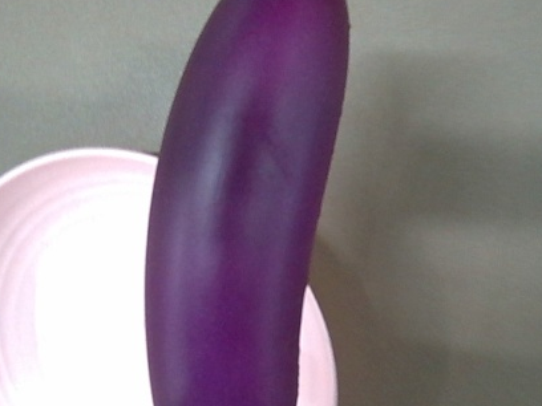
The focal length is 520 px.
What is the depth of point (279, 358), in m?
0.13
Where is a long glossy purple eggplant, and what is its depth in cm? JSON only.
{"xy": [251, 128], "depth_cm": 10.8}
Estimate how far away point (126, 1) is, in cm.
21.5
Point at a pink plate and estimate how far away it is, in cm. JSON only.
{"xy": [39, 289], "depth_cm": 24.9}
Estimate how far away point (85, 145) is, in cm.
23.3
